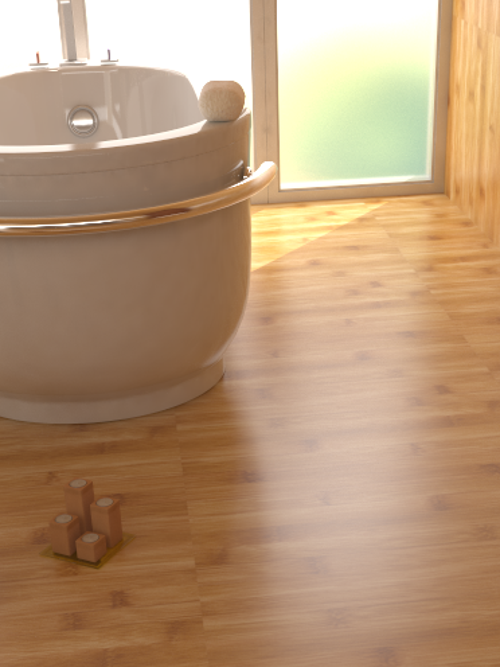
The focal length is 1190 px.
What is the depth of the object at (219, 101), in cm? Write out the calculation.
Edges: (198, 101), (245, 101)
Physical size ≈ 10.5 cm
Apparent size = 245 − 198 = 47 px
Depth = focal length × physical size ÷ apparent size = 1190 × 10.5 ÷ 47 = 265.9 cm
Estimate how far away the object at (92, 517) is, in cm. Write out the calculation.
Edges: (87, 479), (51, 557)
Physical size ≈ 17.0 cm
Apparent size = √((87 − 51)² + (557 − 479)²) = 86 px
Depth = focal length × physical size ÷ apparent size = 1190 × 17.0 ÷ 86 = 235.2 cm
